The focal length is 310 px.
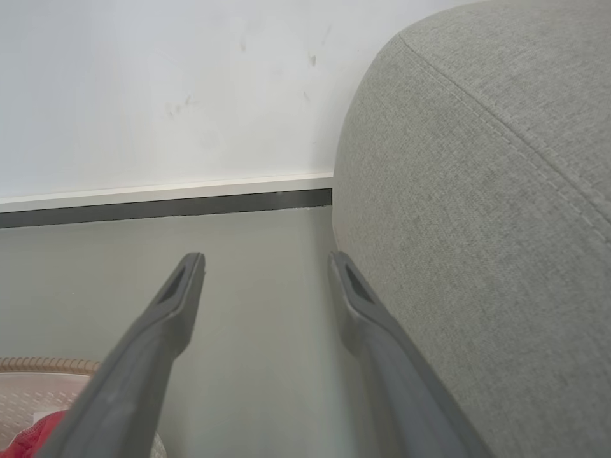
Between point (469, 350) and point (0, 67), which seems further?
point (0, 67)

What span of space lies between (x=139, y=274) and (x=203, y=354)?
0.616ft

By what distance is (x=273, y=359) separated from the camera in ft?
1.25

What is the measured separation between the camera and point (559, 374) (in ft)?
0.32

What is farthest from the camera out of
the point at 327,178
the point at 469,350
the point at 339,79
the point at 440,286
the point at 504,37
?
the point at 327,178

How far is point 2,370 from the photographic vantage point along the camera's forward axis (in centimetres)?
22.7

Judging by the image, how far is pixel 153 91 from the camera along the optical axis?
0.42 metres

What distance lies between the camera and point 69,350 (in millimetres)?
378

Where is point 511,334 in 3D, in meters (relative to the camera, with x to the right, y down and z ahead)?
(0.075, 0.038, 0.115)

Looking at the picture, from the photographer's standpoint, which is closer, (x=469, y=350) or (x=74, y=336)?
(x=469, y=350)

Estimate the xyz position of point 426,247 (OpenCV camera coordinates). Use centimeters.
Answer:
(6.3, 1.0, 16.7)

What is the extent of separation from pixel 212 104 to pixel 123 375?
44.1 cm

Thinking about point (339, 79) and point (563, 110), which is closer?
point (563, 110)

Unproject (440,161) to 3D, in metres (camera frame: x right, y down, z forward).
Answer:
(0.072, -0.035, 0.174)

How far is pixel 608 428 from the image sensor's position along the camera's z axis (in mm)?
82

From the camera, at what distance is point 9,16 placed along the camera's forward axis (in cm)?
34.3

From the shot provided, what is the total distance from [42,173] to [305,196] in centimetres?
44.9

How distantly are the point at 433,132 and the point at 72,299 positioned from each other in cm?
52.9

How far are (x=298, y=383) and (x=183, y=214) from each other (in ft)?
1.18

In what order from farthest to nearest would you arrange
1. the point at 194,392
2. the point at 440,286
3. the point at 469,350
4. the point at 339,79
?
the point at 339,79
the point at 194,392
the point at 440,286
the point at 469,350

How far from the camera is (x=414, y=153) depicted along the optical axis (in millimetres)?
196

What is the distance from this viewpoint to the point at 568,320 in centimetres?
10.1

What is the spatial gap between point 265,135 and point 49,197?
400 mm
